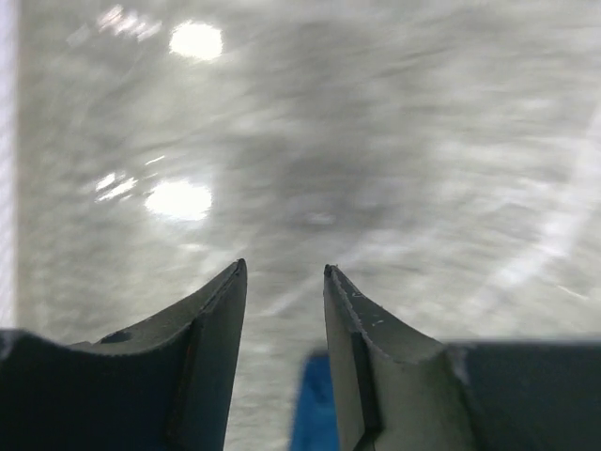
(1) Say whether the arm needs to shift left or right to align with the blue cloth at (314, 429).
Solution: right
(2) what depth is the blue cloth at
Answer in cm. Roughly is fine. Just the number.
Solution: 26
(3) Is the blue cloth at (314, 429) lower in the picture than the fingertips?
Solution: yes
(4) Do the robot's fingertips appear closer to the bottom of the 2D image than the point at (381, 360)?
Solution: no
